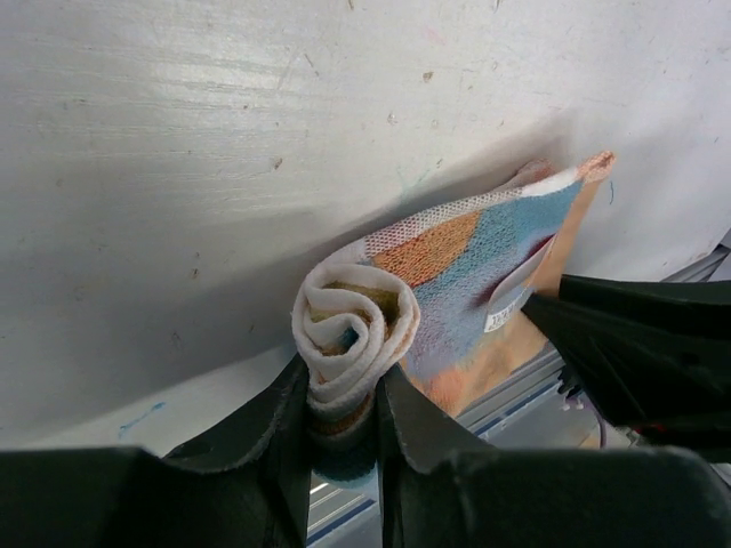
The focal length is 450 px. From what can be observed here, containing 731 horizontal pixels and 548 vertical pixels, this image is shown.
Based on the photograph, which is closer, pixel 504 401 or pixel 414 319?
pixel 414 319

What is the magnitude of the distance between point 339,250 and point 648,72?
0.171 metres

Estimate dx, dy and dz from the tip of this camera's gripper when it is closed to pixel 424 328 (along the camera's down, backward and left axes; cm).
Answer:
(-0.5, -2.6, -2.8)

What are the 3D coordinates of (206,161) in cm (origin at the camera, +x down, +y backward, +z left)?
(-2.6, -10.1, 3.8)

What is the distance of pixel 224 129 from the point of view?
99 millimetres

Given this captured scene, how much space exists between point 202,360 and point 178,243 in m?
0.044

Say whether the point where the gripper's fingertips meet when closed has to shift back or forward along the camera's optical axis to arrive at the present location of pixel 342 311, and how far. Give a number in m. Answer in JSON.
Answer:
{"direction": "back", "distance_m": 0.020}

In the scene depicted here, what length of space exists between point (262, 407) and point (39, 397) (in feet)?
0.204

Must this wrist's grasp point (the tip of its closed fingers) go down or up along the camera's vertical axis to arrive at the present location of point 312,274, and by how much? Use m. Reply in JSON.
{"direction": "up", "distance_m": 0.025}

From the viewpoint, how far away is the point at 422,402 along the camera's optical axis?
96 millimetres

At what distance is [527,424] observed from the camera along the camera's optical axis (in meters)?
0.467

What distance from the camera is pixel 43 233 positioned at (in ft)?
0.291

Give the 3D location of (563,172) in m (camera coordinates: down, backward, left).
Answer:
(-0.040, -0.168, -0.072)

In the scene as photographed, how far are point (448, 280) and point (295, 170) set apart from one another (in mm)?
76

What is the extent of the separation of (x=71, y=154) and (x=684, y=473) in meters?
0.103

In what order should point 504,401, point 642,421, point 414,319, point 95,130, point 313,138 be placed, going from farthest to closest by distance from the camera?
1. point 504,401
2. point 642,421
3. point 414,319
4. point 313,138
5. point 95,130

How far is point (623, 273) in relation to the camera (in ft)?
1.230

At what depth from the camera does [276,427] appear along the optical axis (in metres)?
0.083

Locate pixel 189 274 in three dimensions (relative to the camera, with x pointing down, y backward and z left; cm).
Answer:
(-0.1, -11.5, 4.8)

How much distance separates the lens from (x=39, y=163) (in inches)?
3.21

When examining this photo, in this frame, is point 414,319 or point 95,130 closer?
point 95,130

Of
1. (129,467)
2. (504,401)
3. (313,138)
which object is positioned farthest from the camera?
(504,401)

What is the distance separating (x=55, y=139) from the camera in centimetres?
8.1

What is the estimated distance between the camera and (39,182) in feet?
0.273

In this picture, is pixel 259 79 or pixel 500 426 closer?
pixel 259 79

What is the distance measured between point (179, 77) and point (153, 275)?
1.88 inches

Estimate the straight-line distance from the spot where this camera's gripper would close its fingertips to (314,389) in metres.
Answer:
0.044
